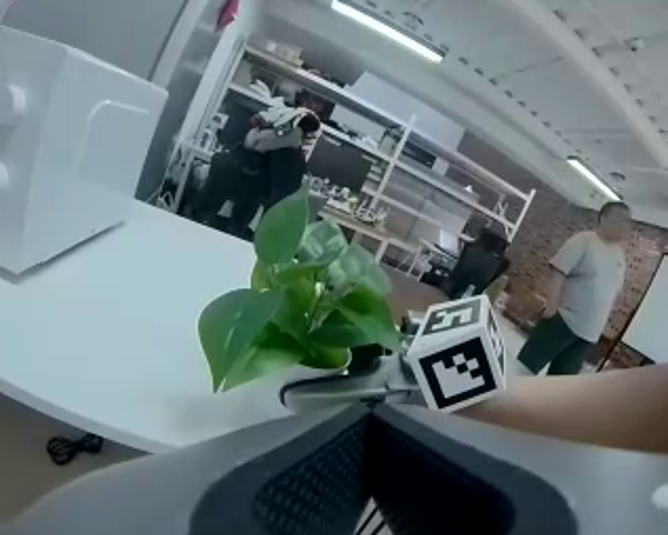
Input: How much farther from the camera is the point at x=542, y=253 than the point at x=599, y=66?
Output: 2.75 metres
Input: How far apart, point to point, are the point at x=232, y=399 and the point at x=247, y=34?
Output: 3.66 metres
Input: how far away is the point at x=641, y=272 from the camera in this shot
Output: 3.11 metres
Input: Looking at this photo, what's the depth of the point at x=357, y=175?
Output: 2.98 metres
